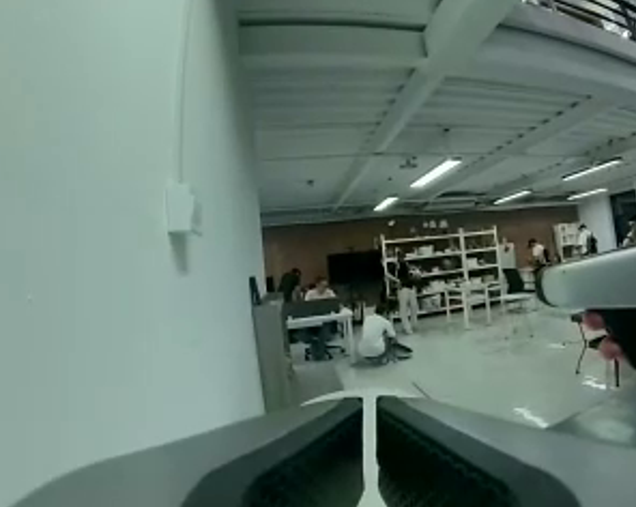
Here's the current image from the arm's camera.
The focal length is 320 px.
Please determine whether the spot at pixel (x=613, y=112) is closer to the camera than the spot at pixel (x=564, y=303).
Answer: no
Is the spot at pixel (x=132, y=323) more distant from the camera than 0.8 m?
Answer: no
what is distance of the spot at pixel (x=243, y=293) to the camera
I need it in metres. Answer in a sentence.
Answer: It's about 1.44 m away.
